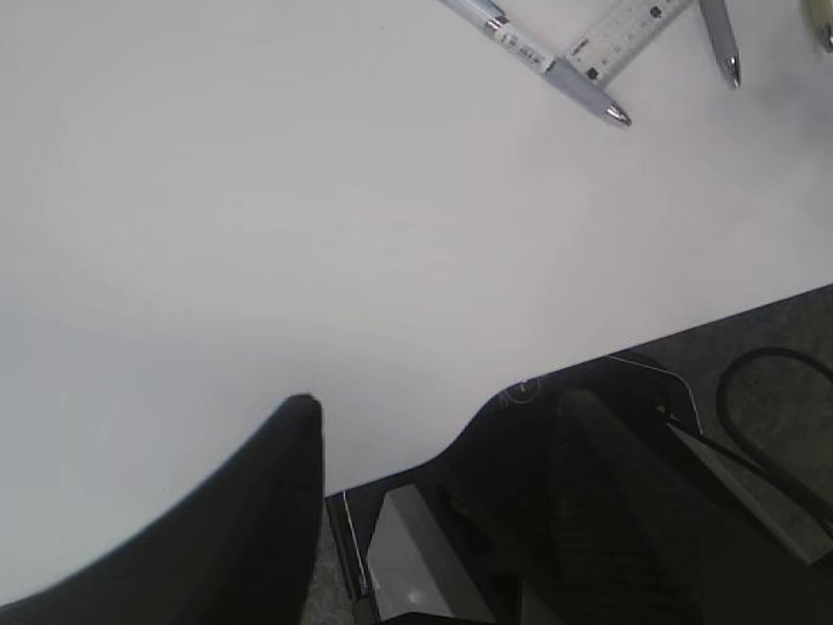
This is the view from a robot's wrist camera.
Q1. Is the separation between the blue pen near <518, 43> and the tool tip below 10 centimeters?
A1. No.

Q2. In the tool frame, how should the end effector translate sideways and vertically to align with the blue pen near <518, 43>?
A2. Right: 4.4 centimeters; up: 4.6 centimeters.

